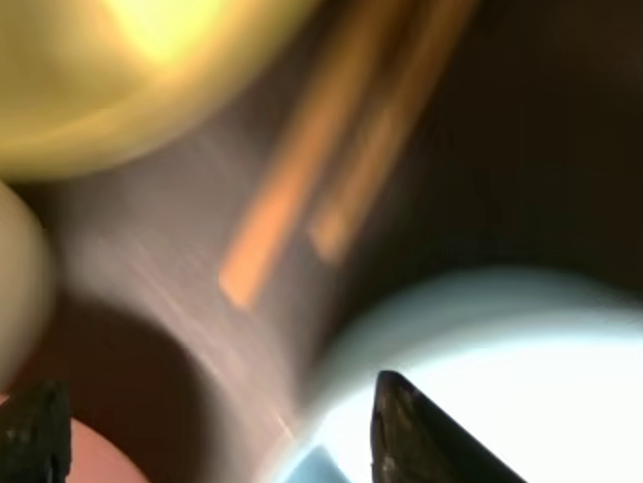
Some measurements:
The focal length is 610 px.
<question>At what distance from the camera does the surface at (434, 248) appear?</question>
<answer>6.1 in.</answer>
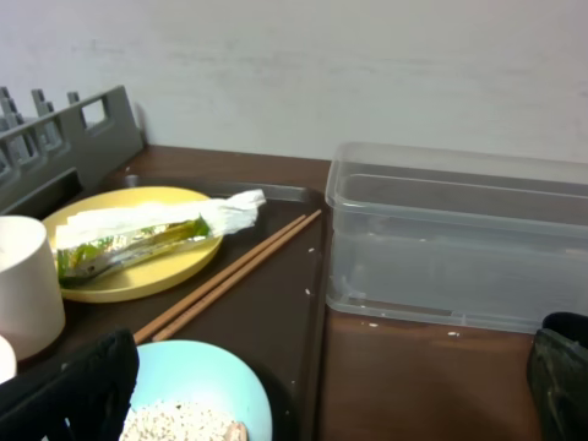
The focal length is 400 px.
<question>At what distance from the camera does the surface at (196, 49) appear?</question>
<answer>22.6 in.</answer>
